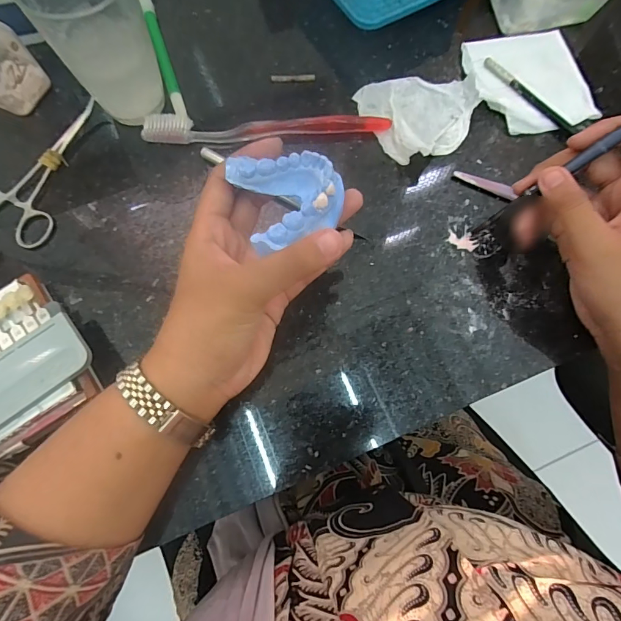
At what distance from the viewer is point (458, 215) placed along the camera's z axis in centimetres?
28.9

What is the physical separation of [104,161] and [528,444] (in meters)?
1.047

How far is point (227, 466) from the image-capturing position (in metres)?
0.243

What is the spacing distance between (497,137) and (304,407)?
0.256m

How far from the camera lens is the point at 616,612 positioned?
138mm

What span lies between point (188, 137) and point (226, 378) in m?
0.200

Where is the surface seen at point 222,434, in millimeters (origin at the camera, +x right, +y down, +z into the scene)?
(-56, 78, 248)

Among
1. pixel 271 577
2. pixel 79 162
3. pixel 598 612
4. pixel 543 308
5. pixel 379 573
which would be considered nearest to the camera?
pixel 598 612

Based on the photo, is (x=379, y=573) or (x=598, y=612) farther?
(x=379, y=573)

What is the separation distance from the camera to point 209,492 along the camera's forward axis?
0.783ft

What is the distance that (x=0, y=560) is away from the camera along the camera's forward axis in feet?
0.549

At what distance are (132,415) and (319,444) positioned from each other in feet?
0.370

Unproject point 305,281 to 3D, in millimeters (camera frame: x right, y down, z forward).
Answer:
(-3, -18, 241)

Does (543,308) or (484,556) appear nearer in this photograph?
(484,556)

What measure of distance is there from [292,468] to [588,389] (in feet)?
0.868

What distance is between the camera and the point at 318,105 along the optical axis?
1.029 ft

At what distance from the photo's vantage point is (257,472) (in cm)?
24.1

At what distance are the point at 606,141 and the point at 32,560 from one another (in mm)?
360

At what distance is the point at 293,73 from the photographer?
32.1 cm

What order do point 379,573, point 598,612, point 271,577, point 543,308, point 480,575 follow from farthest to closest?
point 543,308 → point 271,577 → point 379,573 → point 480,575 → point 598,612

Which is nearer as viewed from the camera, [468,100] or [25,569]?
[25,569]

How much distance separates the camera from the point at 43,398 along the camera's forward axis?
0.228 m

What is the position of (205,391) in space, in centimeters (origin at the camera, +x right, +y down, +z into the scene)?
(-5.4, 4.2, 20.1)
